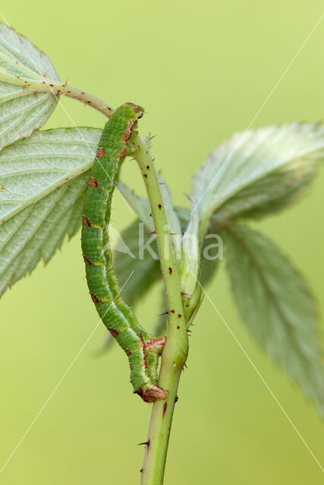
- Determine the distance from the plant stem at pixel column 175, row 330 to the green leaf at pixel column 190, row 256.
- 0.9 cm
